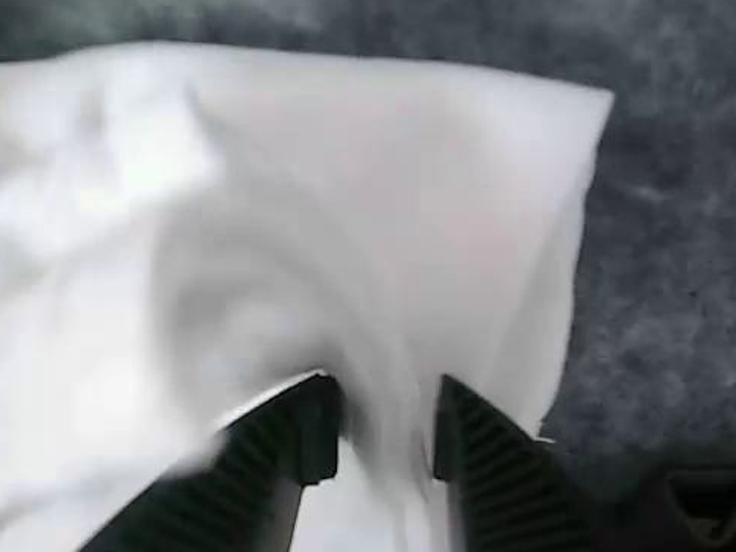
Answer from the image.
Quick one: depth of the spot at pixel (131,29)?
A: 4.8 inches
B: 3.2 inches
A
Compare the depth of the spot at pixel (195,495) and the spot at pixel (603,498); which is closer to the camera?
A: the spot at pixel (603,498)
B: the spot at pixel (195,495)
B
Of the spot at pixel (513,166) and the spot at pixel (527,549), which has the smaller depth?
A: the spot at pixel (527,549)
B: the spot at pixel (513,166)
A
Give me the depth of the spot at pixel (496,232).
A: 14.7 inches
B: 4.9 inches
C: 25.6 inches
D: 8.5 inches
B
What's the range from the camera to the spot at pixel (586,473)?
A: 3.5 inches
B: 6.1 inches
B
